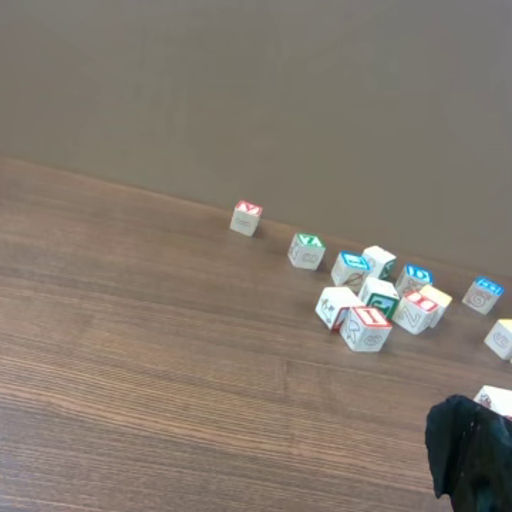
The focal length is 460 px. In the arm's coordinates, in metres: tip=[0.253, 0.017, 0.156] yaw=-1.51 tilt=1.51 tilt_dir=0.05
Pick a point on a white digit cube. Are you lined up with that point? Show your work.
White digit cube: pixel (306, 249)
Going straight down, the gripper lands: below the picture
Error right in the picture ≈ 0.142 m
Error up in the picture ≈ 0.400 m
Picture right, in the arm's axes = (cos(yaw), sin(yaw)) = (cos(-1.51), sin(-1.51)) = (0.061, -0.998)
Picture up, in the arm's axes = (-sin(yaw), cos(yaw)) = (0.998, 0.061)
Move = error right · picture right + error up · picture up = 0.142 · (0.061, -0.998) + 0.400 · (0.998, 0.061) = (0.408, -0.117) m
Target = tip + move = (0.253, 0.017) + (0.408, -0.117) = (0.661, -0.100) m
Length of the move = √(0.408² + (-0.117)²) = 0.424 m
Lined up (within 0.02 m)? 0.424 ≥ 0.02, so no
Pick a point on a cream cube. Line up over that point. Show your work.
Cream cube: pixel (337, 300)
Going straight down, the gripper lands: below the picture
Error right in the picture ≈ 0.153 m
Error up in the picture ≈ 0.296 m
Picture right, in the arm's axes = (cos(yaw), sin(yaw)) = (cos(-1.51), sin(-1.51)) = (0.061, -0.998)
Picture up, in the arm's axes = (-sin(yaw), cos(yaw)) = (0.998, 0.061)
Move = error right · picture right + error up · picture up = 0.153 · (0.061, -0.998) + 0.296 · (0.998, 0.061) = (0.305, -0.135) m
Target = tip + move = (0.253, 0.017) + (0.305, -0.135) = (0.558, -0.118) m
Length of the move = √(0.305² + (-0.135)²) = 0.334 m
Already lined up (within 0.02 m)? 0.334 ≥ 0.02, so no
